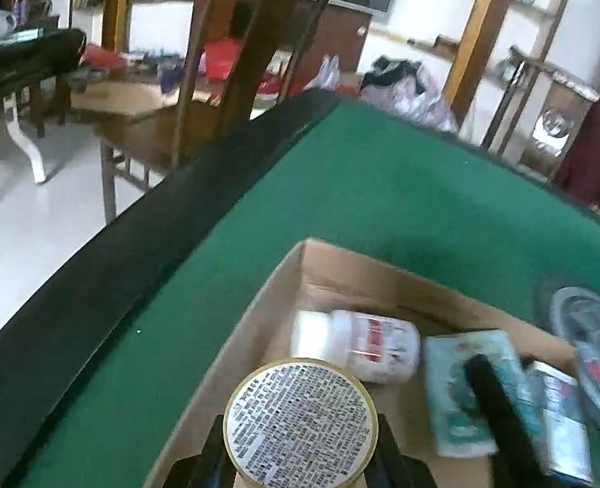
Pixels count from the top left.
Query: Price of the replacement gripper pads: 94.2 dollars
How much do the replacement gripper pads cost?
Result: The replacement gripper pads cost 94.2 dollars.
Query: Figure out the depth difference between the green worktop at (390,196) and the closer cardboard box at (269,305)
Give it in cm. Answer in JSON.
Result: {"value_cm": 18.2}
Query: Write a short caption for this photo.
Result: A gripper with a round, text-covered object near an open box of small goods on a green table.
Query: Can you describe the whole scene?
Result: An open cardboard box holding a white bottle, a teal packet and another small pack sits on a green table with a black edge. In front of it is a round, gold-rimmed object covered in printed text, with dark gripper parts on either side. Wooden chairs, plastic bags and other clutter fill the room behind.
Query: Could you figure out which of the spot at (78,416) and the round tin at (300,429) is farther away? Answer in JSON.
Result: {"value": "spot at (78,416)"}
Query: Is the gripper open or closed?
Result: It appears to be partly closed, with its dark fingers on either side of a round object.
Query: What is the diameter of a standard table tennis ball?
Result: A standard table tennis ball is 40 millimetres in diameter.
